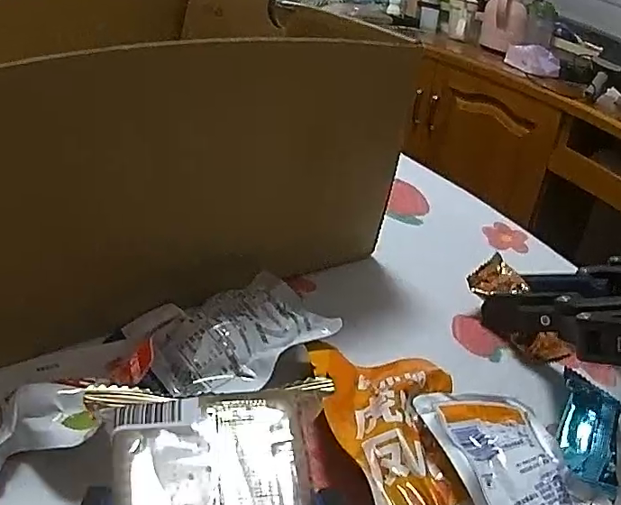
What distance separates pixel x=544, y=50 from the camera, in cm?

About 134.0 cm.

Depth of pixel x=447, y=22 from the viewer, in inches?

Maybe 66.4 in.

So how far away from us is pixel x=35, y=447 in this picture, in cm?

The depth is 15.3 cm.

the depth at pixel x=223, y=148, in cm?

About 20.7 cm.

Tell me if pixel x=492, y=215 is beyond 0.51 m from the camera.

Nope

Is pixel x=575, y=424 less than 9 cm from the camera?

Nope

